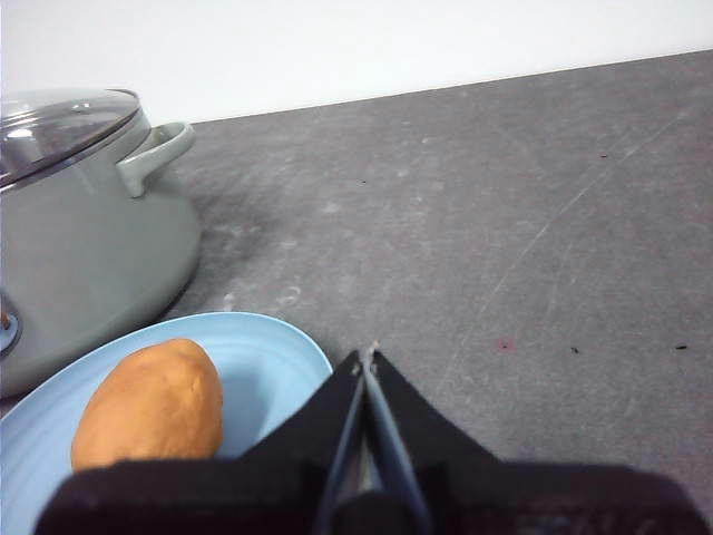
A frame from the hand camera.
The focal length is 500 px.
Seen from the camera, pixel (617, 300) lies at a depth of 30.1 cm.
Between pixel (430, 305) and pixel (390, 422), the one lying at greater depth is pixel (430, 305).
The camera is separated from pixel (474, 232) by 39.2 cm.
Compared with pixel (109, 320), pixel (509, 233) is farther from the lens by 5.8 cm.
